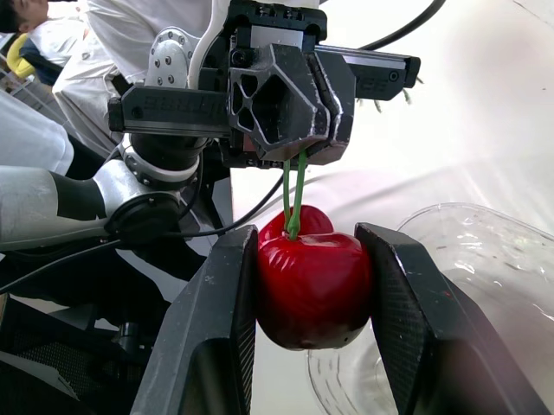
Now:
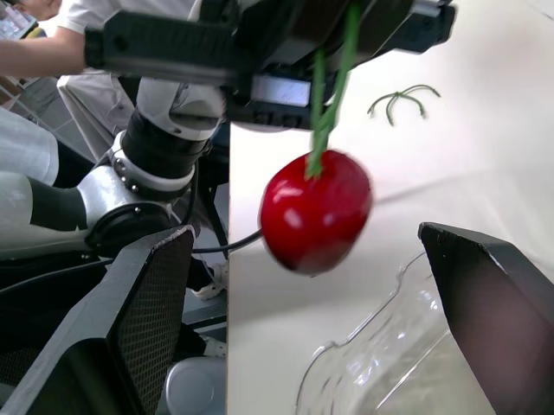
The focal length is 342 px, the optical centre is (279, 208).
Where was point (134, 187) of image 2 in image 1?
[145, 180]
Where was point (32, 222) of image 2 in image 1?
[59, 214]
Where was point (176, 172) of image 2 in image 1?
[182, 164]
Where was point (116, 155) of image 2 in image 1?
[127, 151]
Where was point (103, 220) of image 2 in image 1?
[121, 210]
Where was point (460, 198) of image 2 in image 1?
[442, 174]
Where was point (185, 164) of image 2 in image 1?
[191, 157]
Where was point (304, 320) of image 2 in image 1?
hidden
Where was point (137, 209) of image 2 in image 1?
[150, 199]
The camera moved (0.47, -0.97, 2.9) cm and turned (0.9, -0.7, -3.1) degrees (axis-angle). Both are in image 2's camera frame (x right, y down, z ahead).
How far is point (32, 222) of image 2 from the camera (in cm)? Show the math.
Same point in image 1: (59, 214)
Lens distortion: small
Corrected for the turn = (59, 214) rotated by (-0.9, 0.7, 3.1) degrees = (65, 208)
Parallax in x = 65 - 32 = 33 px
Pixels from centre = 65 - 279 = -214 px
Depth = (focal length * move right - pixels from centre * move ahead) / parallax = (342 * 0.47 - (-214) * 2.9) / 33 = (160.74 - (-620.6)) / 33 = 781.34 / 33 = 23.7 cm
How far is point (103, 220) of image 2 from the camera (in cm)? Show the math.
Same point in image 1: (121, 210)
Lens distortion: small
Corrected for the turn = (121, 210) rotated by (-0.9, 0.7, 3.1) degrees = (126, 207)
Parallax in x = 126 - 103 = 23 px
Pixels from centre = 126 - 279 = -153 px
Depth = (focal length * move right - pixels from centre * move ahead) / parallax = (342 * 0.47 - (-153) * 2.9) / 23 = (160.74 - (-443.7)) / 23 = 604.44 / 23 = 26.3 cm
